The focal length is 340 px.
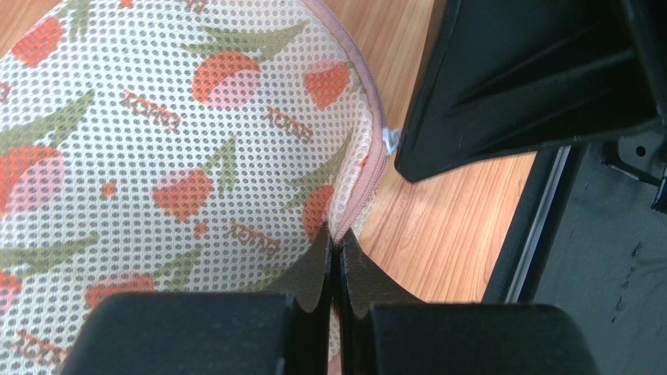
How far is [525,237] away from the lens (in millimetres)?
194

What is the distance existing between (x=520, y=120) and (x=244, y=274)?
0.392 feet

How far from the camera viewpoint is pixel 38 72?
0.451ft

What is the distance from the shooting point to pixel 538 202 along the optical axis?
0.196 meters

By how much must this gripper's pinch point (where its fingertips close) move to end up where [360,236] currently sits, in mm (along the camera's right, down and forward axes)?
(13, 5, 31)

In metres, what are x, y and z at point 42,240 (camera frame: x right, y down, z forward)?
(-0.115, 0.019, 0.130)

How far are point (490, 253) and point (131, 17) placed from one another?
210mm

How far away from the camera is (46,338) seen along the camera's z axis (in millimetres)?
126

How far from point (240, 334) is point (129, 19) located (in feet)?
0.534

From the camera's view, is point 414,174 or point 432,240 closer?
point 414,174

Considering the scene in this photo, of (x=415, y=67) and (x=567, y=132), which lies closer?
(x=567, y=132)

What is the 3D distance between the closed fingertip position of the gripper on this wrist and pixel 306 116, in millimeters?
55

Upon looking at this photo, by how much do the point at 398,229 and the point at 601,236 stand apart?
0.121 m

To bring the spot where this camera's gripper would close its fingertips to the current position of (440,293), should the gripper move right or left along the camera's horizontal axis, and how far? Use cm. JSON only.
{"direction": "right", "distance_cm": 5.6}

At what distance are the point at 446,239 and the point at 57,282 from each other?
17.8 centimetres

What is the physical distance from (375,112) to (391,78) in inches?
2.41

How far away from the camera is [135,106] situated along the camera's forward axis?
0.144 m

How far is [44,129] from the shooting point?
135 millimetres

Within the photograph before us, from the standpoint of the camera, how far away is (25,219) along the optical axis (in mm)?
129

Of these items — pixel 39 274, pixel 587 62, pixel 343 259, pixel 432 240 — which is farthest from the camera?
pixel 432 240

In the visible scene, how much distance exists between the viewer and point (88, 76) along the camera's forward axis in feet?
0.459

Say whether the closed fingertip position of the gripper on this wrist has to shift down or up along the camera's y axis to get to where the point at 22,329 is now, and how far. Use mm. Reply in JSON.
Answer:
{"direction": "down", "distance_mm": 32}

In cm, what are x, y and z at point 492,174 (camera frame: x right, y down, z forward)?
(8.8, -0.9, 19.1)

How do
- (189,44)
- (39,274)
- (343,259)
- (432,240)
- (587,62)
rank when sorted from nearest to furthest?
(587,62)
(343,259)
(39,274)
(189,44)
(432,240)

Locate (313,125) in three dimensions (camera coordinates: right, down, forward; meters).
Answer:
(-0.011, -0.030, 0.154)

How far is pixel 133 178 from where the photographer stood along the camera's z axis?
0.462 feet
